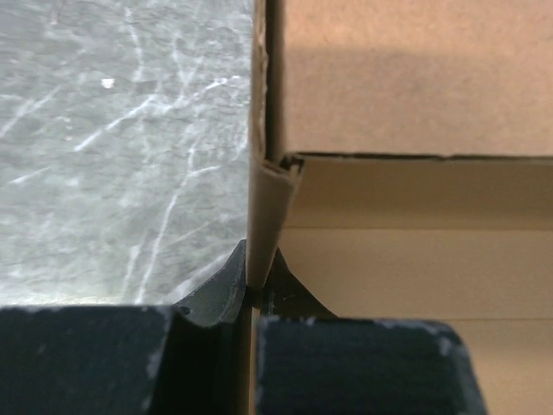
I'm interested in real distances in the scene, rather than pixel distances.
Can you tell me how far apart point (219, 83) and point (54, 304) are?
0.231 metres

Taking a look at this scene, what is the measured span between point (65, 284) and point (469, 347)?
0.866ft

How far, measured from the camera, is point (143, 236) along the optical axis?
0.801 feet

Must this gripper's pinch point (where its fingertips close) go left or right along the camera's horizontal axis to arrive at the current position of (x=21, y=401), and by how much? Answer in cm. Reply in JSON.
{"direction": "left", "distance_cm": 1.6}

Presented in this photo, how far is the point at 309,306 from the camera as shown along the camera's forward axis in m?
0.080

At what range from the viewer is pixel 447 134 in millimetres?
50

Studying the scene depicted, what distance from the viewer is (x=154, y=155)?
0.270 m

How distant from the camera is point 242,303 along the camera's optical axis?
8.3 cm

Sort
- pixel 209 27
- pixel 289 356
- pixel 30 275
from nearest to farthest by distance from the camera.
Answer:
pixel 289 356
pixel 30 275
pixel 209 27

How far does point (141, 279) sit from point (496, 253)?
9.71 inches

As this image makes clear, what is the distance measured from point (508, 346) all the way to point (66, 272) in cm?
29.2

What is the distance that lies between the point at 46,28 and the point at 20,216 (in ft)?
0.538

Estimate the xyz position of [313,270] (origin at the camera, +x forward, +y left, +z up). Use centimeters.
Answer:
(21.7, -2.4, -3.9)

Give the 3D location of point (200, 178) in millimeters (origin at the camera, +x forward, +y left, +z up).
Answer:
(279, 62, 26)

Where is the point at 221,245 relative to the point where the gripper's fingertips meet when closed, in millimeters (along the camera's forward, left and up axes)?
(116, 36, -11)

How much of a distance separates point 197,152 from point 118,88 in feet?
0.273

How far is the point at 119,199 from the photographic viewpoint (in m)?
0.247

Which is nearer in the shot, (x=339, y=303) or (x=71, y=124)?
(x=339, y=303)

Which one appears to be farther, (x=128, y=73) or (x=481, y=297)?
(x=128, y=73)

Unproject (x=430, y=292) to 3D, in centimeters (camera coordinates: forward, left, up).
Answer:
(22.2, -10.2, -5.5)

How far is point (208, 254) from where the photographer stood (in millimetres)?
259

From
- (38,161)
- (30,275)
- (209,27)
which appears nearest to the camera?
(30,275)

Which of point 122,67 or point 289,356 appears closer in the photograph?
point 289,356

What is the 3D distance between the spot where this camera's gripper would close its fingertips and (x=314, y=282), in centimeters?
7.8

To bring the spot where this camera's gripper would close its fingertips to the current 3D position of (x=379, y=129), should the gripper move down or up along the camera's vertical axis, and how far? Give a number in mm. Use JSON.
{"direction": "up", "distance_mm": 29}

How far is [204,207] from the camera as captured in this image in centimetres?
27.1

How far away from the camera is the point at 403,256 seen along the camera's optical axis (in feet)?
0.739
